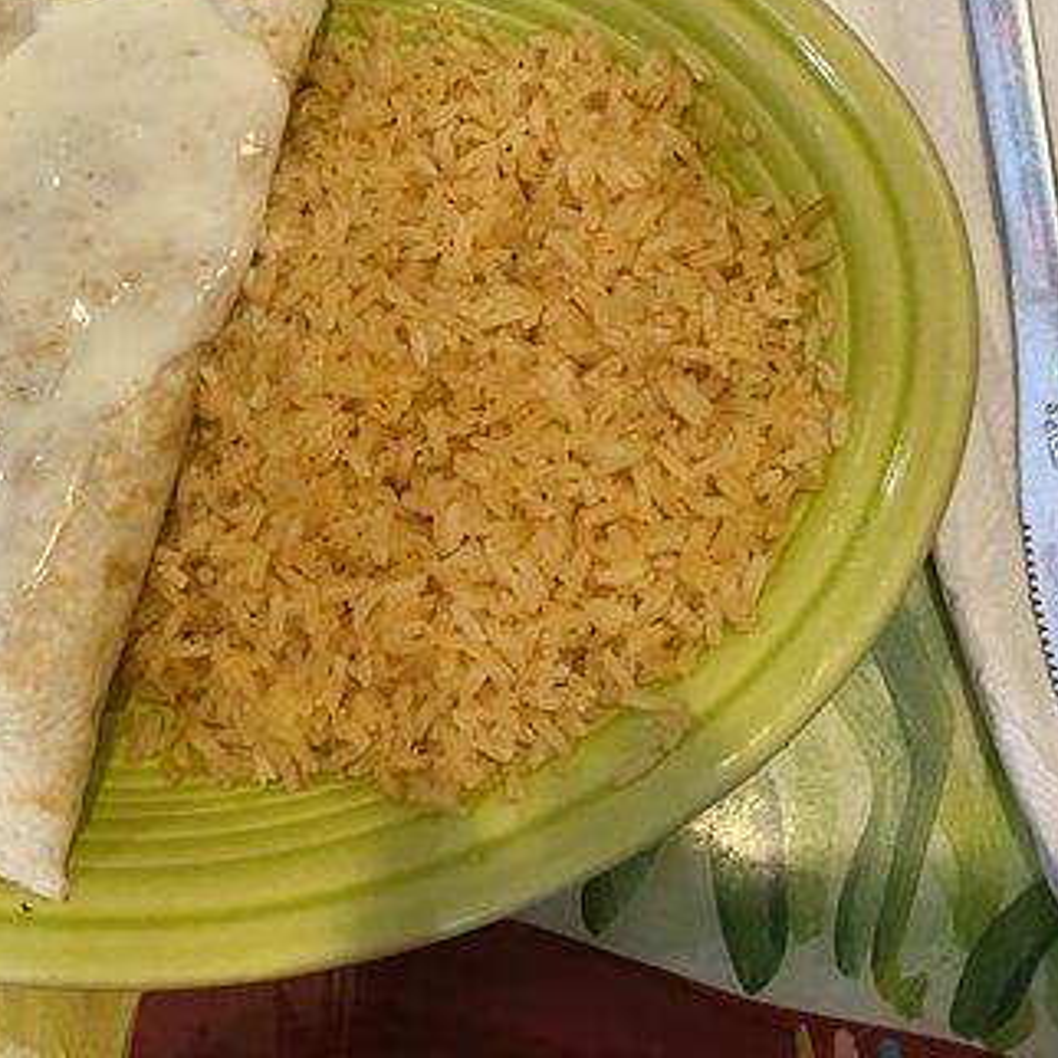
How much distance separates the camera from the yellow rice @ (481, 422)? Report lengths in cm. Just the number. 48.4
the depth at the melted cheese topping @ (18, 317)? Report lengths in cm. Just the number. 49.0
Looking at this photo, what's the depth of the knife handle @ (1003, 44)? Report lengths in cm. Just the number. 50.8
